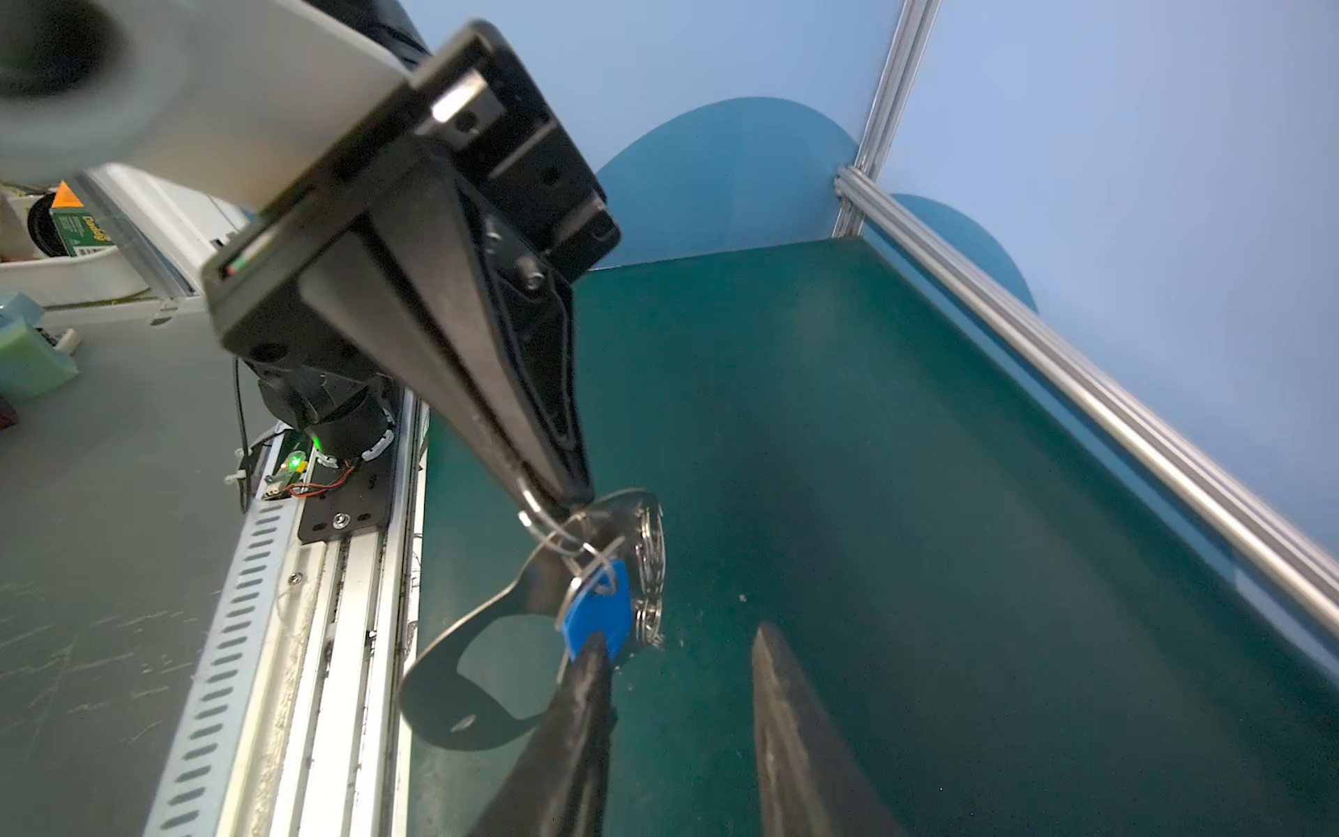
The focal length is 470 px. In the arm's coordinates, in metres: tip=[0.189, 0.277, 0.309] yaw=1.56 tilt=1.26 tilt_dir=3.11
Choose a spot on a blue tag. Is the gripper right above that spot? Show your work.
Blue tag: at (597, 614)
Where the gripper would land: (632, 813)
Gap right in the image ≈ -0.016 m
Gap up in the image ≈ 0.010 m
Image right, in the arm's axes = (cos(yaw), sin(yaw)) = (cos(1.56), sin(1.56)) = (0.011, 1.000)
Image up, in the arm's axes = (-sin(yaw), cos(yaw)) = (-1.000, 0.011)
Move = gap right × image right + gap up × image up = -0.016 × (0.011, 1.000) + 0.010 × (-1.000, 0.011) = (-0.010, -0.016) m
New position = tip + move = (0.189, 0.277) + (-0.010, -0.016) = (0.179, 0.261) m
Length of the move = √((-0.010)² + (-0.016)²) = 0.019 m
Lined up (within 0.02 m)? 0.019 < 0.02, so yes
